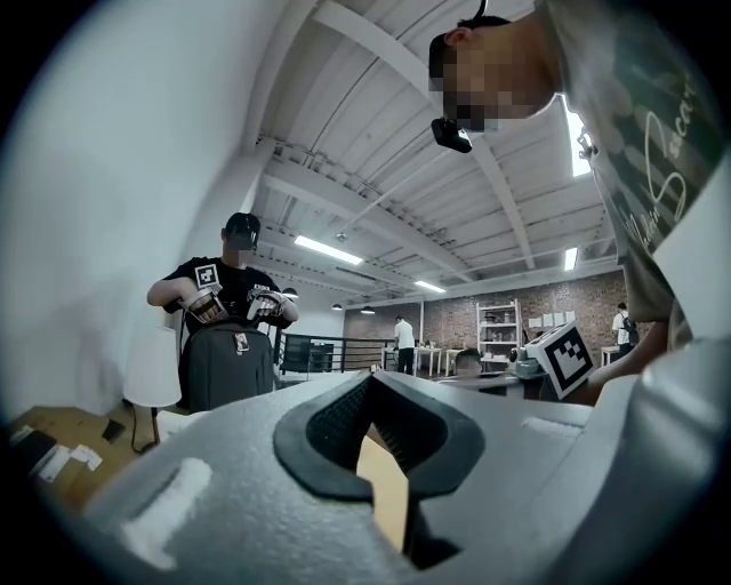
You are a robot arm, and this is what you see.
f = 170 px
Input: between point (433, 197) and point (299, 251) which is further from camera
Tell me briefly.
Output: For point (433, 197) versus point (299, 251), the deeper object is point (299, 251).
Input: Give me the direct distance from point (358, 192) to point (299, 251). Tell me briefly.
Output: The distance of point (358, 192) from point (299, 251) is about 2.08 metres.
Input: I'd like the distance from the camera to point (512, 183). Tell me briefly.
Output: The camera sees point (512, 183) at a depth of 1.59 metres.
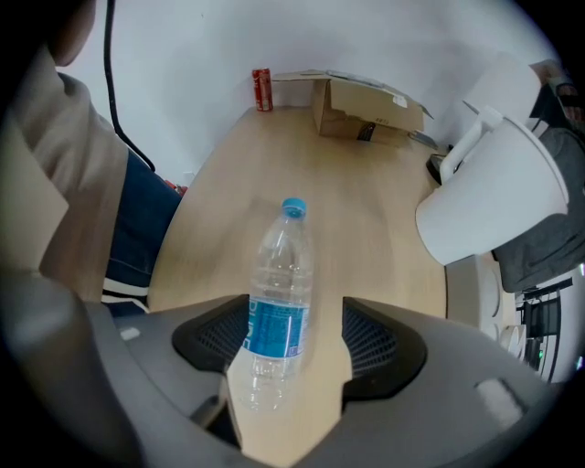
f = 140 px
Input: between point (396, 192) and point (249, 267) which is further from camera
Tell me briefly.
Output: For point (396, 192) versus point (249, 267), the deeper object is point (396, 192).
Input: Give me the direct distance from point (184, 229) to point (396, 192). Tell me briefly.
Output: The distance of point (184, 229) from point (396, 192) is about 0.45 metres.
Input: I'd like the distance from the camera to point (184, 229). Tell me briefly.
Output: The camera sees point (184, 229) at a depth of 0.23 metres.
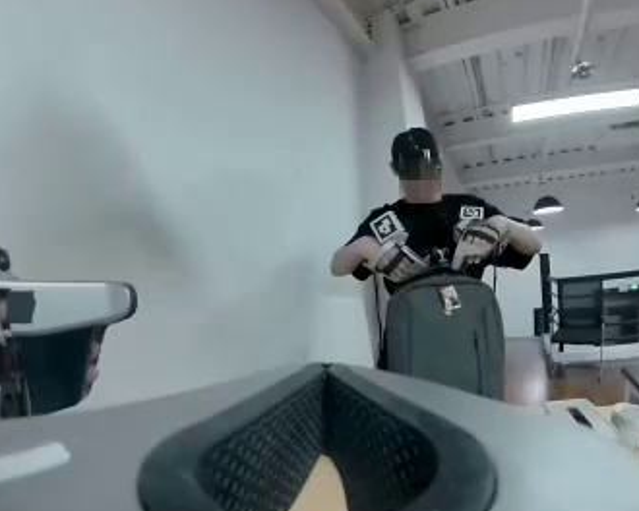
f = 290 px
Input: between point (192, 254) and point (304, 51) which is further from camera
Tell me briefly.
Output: For point (192, 254) versus point (304, 51), the deeper object is point (304, 51).
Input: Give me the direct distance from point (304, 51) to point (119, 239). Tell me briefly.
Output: The distance of point (304, 51) from point (119, 239) is about 1.15 metres.
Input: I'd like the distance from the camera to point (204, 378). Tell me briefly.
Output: The camera sees point (204, 378) at a depth of 0.72 metres.
